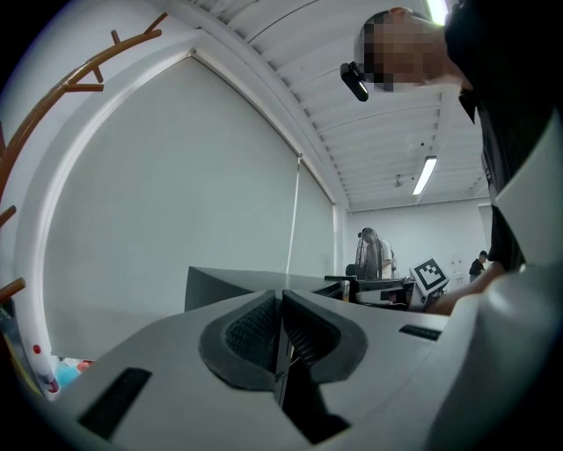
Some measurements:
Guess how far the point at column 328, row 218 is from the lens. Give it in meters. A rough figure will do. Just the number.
2.6
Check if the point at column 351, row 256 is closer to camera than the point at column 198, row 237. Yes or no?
No
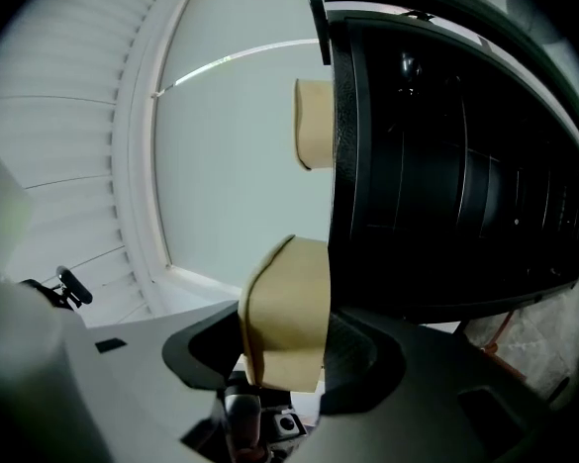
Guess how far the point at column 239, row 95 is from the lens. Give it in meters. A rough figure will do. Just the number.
0.7
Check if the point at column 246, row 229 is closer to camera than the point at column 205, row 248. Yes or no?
Yes
